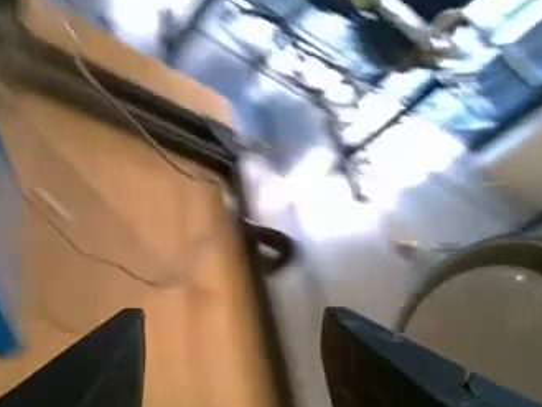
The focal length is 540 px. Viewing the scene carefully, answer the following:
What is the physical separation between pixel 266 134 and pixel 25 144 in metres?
2.443

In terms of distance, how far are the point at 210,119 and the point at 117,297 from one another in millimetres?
336

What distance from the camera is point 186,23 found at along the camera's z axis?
111.00 inches

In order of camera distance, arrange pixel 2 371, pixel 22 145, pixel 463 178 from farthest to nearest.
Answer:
pixel 463 178 → pixel 22 145 → pixel 2 371

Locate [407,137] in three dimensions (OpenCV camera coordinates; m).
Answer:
(1.032, -0.502, 4.379)

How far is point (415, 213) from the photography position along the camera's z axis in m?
3.660

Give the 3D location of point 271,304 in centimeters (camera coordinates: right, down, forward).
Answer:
(-0.2, 11.2, 59.5)

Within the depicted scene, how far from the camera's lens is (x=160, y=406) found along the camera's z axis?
1.398 ft

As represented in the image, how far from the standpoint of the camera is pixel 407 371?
0.254ft

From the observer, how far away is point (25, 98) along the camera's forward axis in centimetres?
52.8

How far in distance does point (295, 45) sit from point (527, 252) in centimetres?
361.2

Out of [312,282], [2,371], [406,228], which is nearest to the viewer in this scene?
[2,371]

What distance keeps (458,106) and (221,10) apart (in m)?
2.292

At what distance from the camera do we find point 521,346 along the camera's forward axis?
0.208 metres

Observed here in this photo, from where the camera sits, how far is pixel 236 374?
1.673 ft

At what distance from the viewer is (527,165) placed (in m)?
4.942

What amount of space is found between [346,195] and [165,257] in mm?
2658

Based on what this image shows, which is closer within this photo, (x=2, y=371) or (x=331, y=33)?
(x=2, y=371)

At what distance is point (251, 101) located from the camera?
3012 millimetres

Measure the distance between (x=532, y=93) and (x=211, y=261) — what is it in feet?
15.399

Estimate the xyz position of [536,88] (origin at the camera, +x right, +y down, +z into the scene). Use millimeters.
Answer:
(2058, -899, 4623)

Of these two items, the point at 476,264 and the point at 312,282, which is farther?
the point at 312,282
